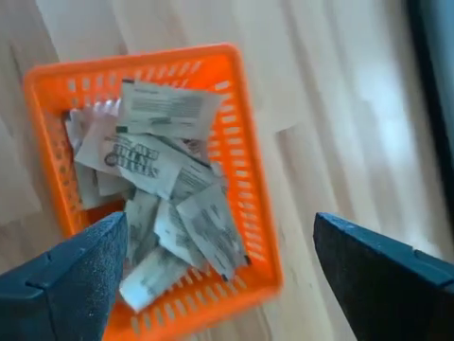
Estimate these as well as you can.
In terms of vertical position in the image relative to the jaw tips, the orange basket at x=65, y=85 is further up.
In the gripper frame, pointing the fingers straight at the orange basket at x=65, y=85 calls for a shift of 0.08 m to the left and 0.04 m up.
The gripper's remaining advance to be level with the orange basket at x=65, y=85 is 0.07 m.
